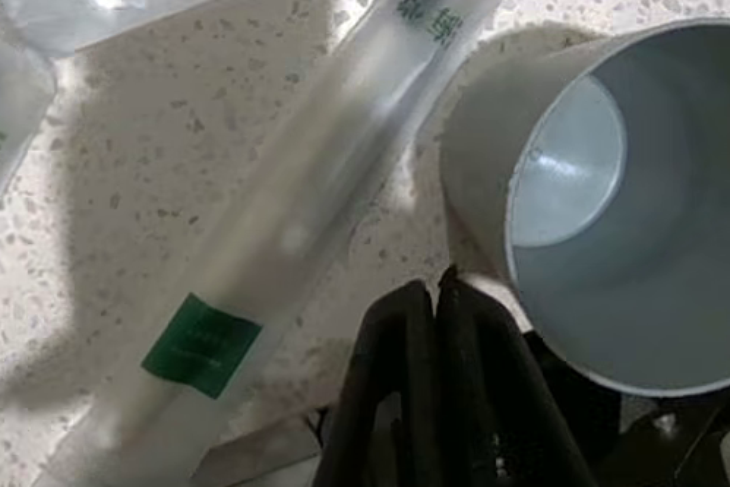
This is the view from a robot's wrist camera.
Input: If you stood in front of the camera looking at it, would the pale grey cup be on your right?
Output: No
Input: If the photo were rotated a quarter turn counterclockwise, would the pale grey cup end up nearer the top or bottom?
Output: Top
